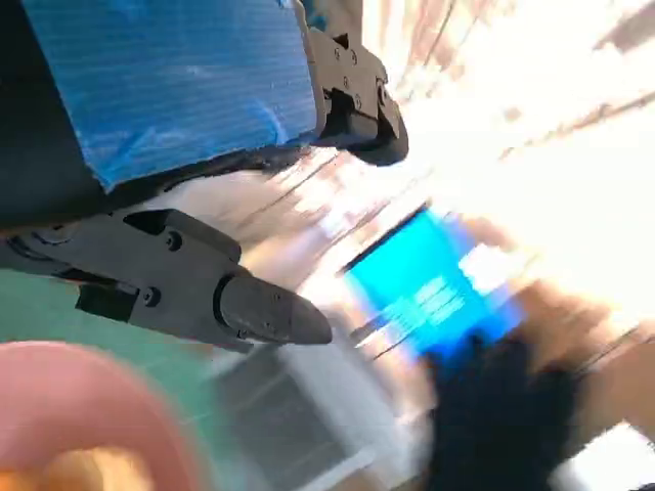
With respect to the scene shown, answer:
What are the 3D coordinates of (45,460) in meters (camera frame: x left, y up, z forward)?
(0.183, -0.139, 0.259)

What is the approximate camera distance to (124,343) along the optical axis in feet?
1.488

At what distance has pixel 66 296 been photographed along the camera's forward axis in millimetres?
424

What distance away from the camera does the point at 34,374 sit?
23.5 cm

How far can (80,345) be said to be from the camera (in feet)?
1.305

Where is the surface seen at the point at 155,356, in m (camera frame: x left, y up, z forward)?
(0.207, -0.131, 0.483)

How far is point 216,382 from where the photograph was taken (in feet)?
1.847

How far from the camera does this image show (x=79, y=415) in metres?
0.273

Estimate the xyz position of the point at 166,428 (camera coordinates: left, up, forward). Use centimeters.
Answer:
(12.1, -13.6, 30.1)

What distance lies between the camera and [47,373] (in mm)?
243

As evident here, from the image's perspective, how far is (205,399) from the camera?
51.3 centimetres

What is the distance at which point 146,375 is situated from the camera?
17.65 inches
